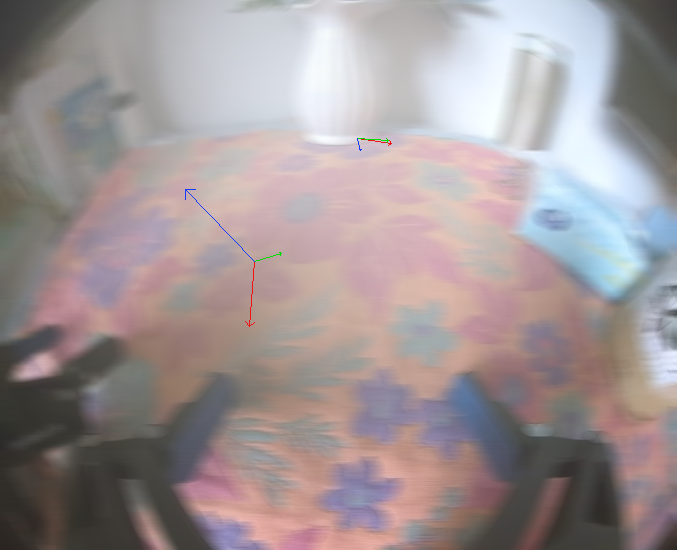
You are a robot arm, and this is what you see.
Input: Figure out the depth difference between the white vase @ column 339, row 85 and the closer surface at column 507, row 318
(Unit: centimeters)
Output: It's 5.3cm deeper.
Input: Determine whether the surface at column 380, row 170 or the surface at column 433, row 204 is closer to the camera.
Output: Should be the surface at column 433, row 204.
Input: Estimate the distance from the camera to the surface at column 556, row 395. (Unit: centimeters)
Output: 9.6cm, roughly.
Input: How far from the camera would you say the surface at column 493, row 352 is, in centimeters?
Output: Roughly 11.3cm.
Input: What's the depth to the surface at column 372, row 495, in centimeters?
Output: Maybe 8.1cm.
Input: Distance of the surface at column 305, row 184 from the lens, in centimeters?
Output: Somewhere near 19.3cm.
